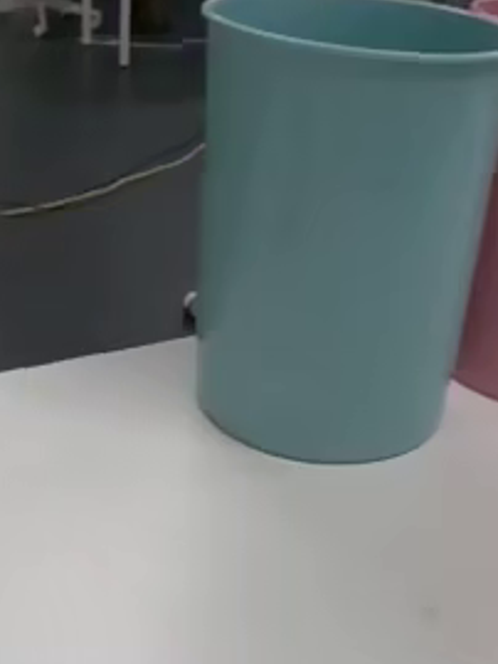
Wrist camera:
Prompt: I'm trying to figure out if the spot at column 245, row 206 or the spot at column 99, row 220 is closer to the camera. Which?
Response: spot at column 245, row 206

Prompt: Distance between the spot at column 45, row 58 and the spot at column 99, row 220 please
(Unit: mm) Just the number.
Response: 2393

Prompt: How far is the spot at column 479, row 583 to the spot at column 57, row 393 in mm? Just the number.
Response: 265

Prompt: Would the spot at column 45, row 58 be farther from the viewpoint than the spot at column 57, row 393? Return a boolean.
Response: True

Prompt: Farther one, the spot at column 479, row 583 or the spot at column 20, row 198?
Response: spot at column 20, row 198

